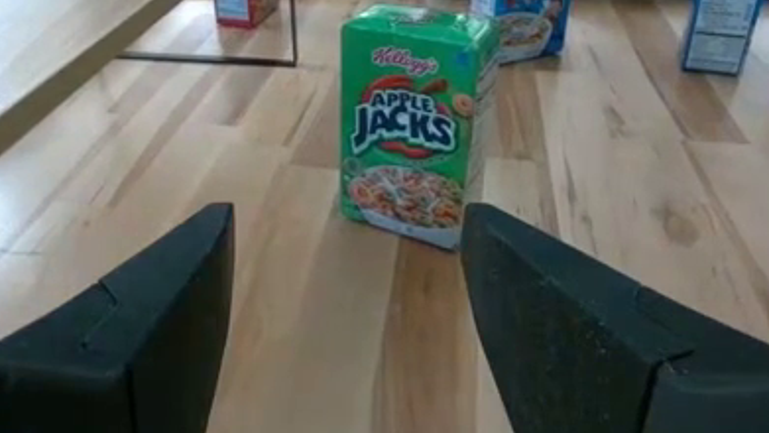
If you measured the green cereal box at (419,52) with a tape, what would you get along its longest side?
(A) 124 millimeters (B) 69 millimeters (C) 224 millimeters

(A) 124 millimeters

